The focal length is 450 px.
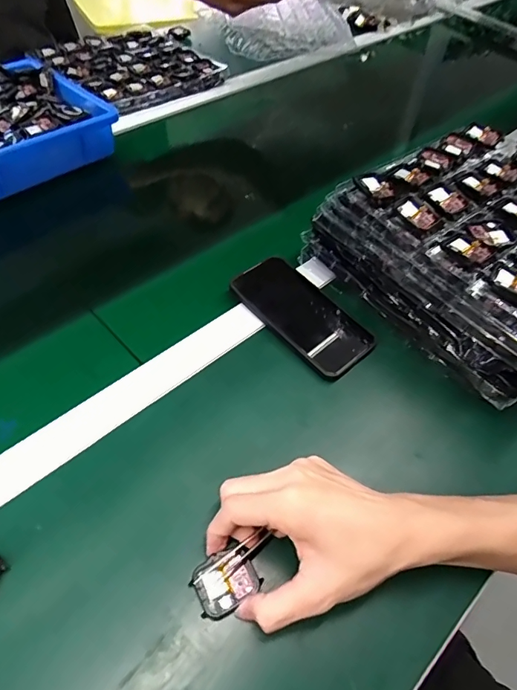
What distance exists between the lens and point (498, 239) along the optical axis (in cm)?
44.0

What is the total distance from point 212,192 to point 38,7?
1.829ft

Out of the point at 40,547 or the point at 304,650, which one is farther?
the point at 40,547

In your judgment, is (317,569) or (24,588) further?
(24,588)

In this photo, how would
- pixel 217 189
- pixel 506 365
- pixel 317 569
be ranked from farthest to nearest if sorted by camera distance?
pixel 217 189
pixel 506 365
pixel 317 569

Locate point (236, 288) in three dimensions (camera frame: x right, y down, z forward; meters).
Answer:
(-0.024, -0.063, 0.501)

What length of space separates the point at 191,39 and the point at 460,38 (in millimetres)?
655

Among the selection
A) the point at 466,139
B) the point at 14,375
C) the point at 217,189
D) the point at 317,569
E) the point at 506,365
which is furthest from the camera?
the point at 217,189

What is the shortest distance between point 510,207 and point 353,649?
16.97 inches

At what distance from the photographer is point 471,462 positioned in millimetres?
431

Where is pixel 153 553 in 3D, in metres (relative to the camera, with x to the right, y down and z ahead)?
(-0.107, 0.212, 0.460)

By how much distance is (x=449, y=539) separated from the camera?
31.6cm

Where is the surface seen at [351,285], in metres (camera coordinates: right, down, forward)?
(0.104, -0.067, 0.506)

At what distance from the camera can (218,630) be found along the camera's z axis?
31.9 centimetres

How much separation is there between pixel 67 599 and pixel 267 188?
32.74 inches

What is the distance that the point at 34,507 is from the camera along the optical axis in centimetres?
43.5

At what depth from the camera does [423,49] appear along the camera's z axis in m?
1.27

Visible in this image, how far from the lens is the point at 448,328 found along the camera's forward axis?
16.89 inches

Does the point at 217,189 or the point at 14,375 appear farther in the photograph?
the point at 217,189

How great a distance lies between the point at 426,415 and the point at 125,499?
317mm

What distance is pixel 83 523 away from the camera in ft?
1.48

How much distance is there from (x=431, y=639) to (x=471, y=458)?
17.2 centimetres

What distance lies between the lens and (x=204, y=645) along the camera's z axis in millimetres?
314
